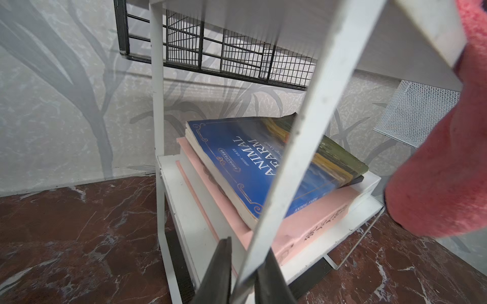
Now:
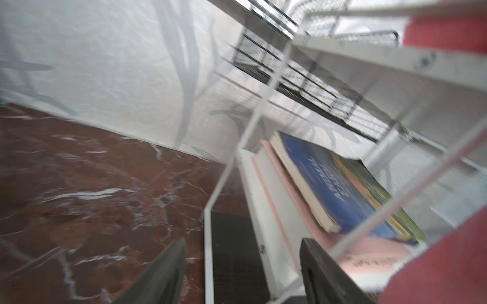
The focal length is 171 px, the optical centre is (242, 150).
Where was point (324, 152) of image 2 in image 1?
[254, 122]
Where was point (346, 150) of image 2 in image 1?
[292, 104]
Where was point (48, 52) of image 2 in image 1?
out of view
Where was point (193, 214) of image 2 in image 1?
[146, 247]
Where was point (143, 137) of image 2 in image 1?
[57, 182]
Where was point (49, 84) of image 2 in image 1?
out of view
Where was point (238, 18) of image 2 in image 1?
out of view
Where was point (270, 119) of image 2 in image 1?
[205, 102]
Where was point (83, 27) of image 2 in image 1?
out of view
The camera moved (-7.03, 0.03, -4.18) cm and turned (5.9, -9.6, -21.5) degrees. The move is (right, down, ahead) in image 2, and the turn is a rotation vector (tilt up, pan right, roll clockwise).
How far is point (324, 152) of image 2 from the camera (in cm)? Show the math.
Match in image 1: (254, 122)
Lens distortion: small
Corrected for the turn = (254, 122) rotated by (-5.9, 9.6, 21.5) degrees = (289, 151)
Disparity in x = 289 - 324 = -35 px
Pixels from centre = 289 - 242 = 47 px
Depth = (focal length * move right - pixels from centre * move ahead) / disparity = (171 * (-7.03) - 47 * (-4.18)) / (-35) = (-1202.13 - (-196.46)) / (-35) = -1005.67 / (-35) = 28.7 cm
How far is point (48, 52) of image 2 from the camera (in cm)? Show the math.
Match in image 1: out of view, so can't triangulate
Depth ≈ 35.3 cm
